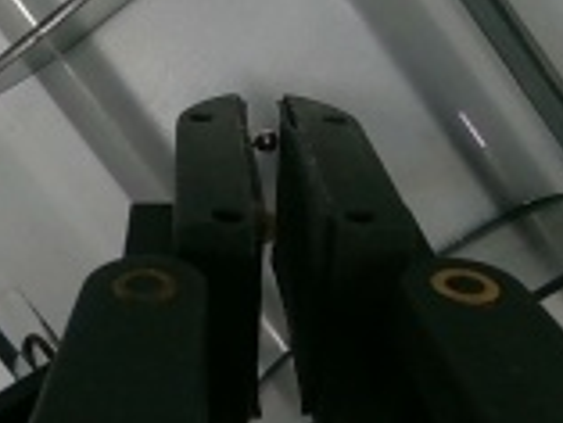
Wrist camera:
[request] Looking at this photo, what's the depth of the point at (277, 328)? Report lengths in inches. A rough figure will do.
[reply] ~4 in
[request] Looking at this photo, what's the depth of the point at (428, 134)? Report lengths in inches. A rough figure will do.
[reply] ~4 in
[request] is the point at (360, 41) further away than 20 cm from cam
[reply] No
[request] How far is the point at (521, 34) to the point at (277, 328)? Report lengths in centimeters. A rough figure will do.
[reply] ~5 cm
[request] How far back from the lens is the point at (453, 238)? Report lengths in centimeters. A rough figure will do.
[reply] ~12 cm
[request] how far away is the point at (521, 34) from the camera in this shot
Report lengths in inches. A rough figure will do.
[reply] ~3 in
